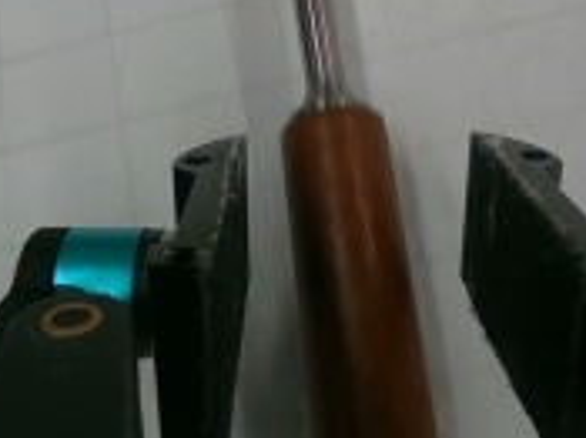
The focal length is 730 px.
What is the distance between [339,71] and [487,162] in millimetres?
50

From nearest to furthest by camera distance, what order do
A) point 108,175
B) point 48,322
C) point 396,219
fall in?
point 48,322 → point 396,219 → point 108,175

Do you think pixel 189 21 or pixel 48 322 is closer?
pixel 48 322

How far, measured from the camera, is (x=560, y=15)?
13.3cm

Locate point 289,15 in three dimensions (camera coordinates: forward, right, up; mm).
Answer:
(140, -1, 40)

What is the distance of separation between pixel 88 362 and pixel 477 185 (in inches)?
2.17

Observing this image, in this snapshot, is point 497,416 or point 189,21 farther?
point 189,21

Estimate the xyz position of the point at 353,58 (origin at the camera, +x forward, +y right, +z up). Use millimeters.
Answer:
(136, 11, 30)

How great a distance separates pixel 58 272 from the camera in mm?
80

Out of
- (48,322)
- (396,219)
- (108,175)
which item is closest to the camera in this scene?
(48,322)

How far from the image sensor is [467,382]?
0.118 m

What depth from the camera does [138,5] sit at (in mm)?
145

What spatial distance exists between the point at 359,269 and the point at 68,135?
66 millimetres

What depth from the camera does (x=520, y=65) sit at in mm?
131

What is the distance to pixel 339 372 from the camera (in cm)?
10.6

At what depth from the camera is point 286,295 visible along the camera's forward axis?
12.6cm

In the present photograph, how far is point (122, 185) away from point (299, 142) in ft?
0.125

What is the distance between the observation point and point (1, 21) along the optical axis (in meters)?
0.148

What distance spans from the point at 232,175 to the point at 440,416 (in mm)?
54

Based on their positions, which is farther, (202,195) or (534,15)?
(534,15)

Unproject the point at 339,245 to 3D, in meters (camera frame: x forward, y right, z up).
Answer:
(0.110, 0.007, -0.004)

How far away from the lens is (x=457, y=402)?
0.118m
